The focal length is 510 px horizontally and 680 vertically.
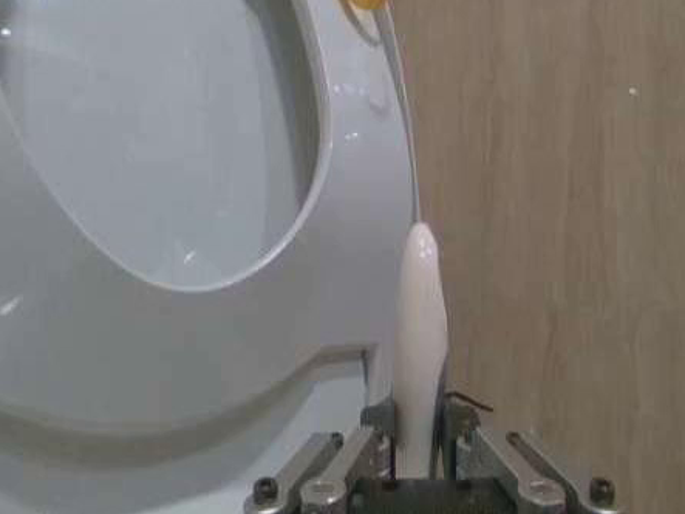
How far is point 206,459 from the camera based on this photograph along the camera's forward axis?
1.169 feet

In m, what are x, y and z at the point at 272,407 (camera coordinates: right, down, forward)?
(-0.051, 0.084, 0.380)

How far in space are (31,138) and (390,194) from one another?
235mm

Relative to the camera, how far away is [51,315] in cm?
26.6

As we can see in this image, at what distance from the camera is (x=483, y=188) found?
70.4cm

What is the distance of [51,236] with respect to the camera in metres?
0.26

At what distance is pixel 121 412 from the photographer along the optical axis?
0.30 meters

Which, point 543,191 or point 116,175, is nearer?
point 116,175

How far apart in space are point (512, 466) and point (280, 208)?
309 millimetres

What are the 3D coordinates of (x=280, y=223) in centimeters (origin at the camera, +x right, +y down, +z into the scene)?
(-4.9, -2.0, 41.7)

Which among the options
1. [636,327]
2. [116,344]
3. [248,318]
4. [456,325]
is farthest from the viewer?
[456,325]

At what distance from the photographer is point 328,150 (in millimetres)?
367

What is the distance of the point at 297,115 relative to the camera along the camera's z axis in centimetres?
42.2

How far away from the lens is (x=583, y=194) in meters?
0.59

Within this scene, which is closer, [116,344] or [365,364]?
[116,344]

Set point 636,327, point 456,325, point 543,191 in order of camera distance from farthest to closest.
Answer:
point 456,325 > point 543,191 > point 636,327

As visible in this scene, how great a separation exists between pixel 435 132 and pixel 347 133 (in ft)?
1.42

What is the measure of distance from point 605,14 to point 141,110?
0.53 m

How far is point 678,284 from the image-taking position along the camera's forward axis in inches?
19.65

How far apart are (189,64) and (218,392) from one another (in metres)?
0.18

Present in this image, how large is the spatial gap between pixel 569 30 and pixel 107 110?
1.776ft

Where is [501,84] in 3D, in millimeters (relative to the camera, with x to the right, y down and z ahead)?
(225, -183, 692)

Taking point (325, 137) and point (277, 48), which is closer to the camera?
point (325, 137)
